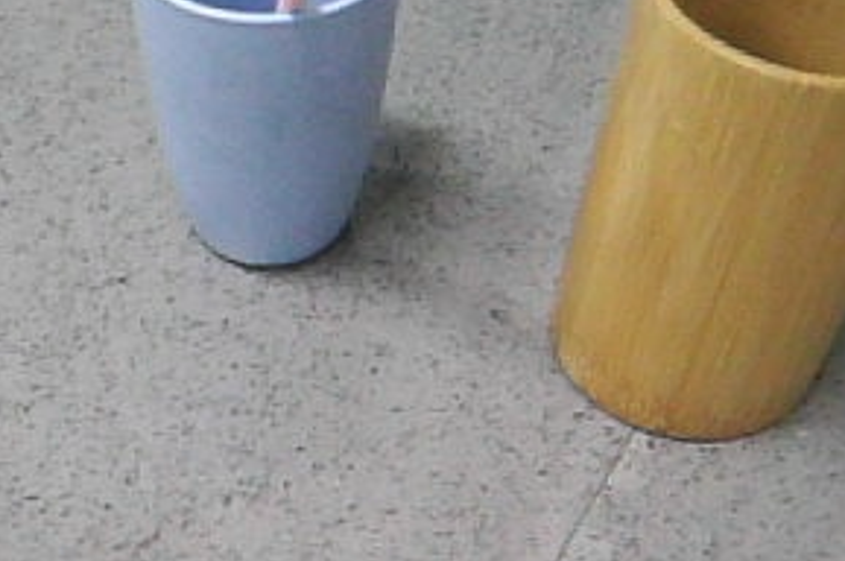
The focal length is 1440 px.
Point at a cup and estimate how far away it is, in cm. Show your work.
Position in the image: (258, 59)
Endpoints: (143, 64), (396, 13)
Size in the image = sqrt((396 - 143)^2 + (64 - 13)^2) = 258 px
Real size: about 7.2 cm
Depth = focal length * real size / size in the image = 1440 * 7.2 / 258 = 40.2 cm
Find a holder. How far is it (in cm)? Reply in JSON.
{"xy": [761, 159], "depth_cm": 33.7}
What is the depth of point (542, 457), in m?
0.420
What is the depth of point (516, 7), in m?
0.547
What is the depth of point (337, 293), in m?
0.459
